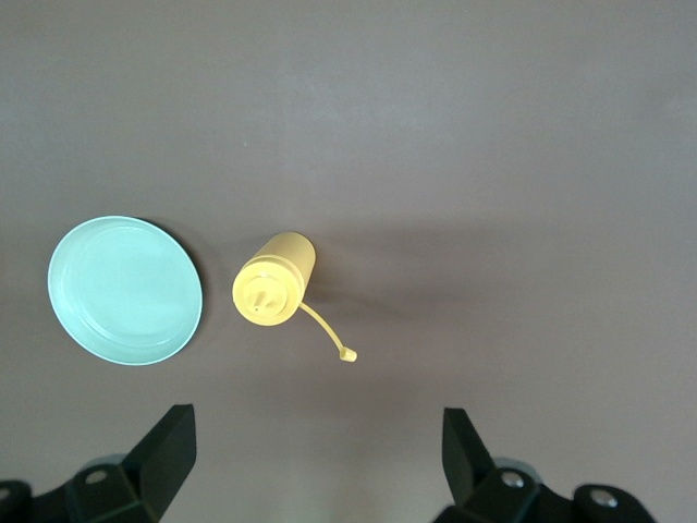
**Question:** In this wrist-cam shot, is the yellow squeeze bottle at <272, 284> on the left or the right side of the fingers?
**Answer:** left

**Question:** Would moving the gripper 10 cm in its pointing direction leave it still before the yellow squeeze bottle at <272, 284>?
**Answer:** yes

